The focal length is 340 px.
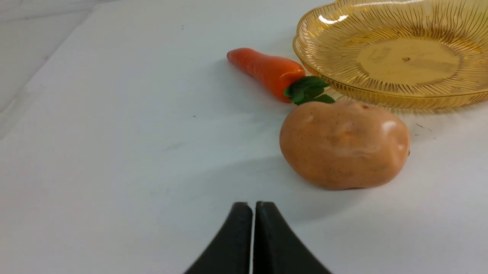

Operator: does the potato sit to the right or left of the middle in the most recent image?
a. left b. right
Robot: b
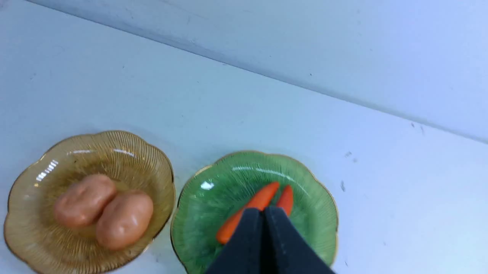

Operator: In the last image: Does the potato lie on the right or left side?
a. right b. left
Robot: b
